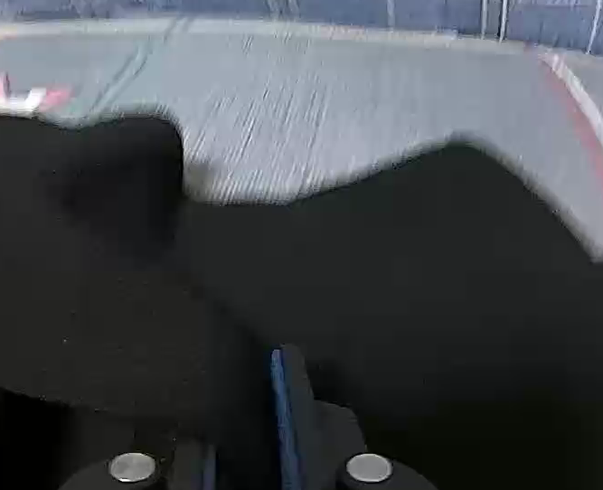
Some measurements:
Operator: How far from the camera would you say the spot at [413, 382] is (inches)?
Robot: 5.8 in
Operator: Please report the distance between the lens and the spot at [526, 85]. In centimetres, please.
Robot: 28.3 cm
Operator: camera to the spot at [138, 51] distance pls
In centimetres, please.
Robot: 31.7 cm
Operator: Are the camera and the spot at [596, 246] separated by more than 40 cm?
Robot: Nope
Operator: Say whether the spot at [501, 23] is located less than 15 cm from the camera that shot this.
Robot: Nope
